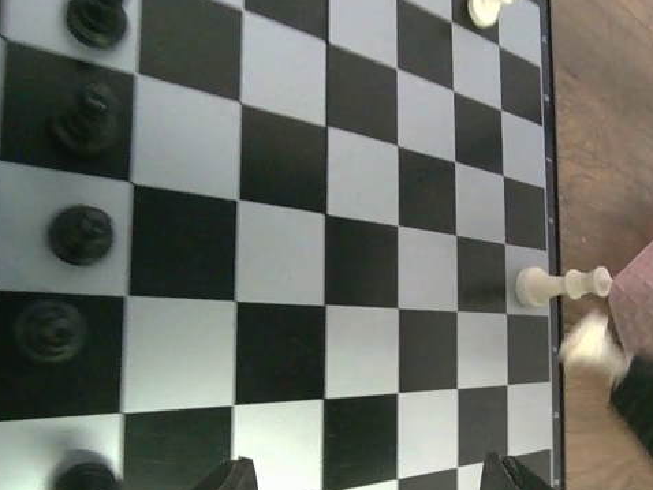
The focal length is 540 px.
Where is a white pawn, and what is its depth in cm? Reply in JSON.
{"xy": [536, 287], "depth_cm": 24.1}
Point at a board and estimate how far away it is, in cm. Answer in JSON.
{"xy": [324, 184], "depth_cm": 18.7}
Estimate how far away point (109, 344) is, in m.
0.142
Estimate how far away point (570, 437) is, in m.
0.292
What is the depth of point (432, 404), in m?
0.210
